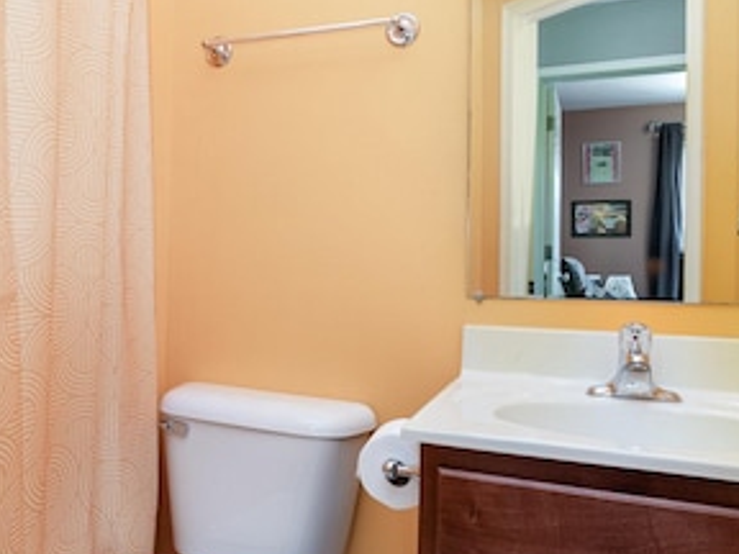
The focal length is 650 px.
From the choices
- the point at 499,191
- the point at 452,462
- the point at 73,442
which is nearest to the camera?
the point at 452,462

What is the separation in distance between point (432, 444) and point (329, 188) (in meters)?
0.70

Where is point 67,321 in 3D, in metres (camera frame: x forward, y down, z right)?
(1.17, 0.09, -0.58)

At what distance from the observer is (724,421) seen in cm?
121

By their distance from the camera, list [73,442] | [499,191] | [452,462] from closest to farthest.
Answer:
[452,462] < [73,442] < [499,191]

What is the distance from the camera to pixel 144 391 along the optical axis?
4.54 ft

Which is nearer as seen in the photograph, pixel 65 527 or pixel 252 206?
pixel 65 527

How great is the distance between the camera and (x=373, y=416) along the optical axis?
1.46m

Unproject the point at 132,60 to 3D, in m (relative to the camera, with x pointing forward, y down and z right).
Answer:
(1.37, -0.48, -0.53)

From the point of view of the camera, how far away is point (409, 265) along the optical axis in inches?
57.9

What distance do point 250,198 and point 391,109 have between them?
1.28ft

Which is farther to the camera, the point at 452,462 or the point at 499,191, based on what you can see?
the point at 499,191

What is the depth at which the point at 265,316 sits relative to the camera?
5.09ft

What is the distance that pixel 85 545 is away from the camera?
1.22 meters

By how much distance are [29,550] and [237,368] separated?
64 cm

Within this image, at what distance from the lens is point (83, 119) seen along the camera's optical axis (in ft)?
3.93

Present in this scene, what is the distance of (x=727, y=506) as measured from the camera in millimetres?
910

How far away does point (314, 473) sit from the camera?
1367 millimetres

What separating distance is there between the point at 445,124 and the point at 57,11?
2.67ft

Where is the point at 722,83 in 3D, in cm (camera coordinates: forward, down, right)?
(135, -36, 63)

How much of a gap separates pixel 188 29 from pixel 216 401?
3.06ft

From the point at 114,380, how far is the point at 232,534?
42 centimetres

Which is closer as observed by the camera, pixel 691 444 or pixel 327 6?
pixel 691 444
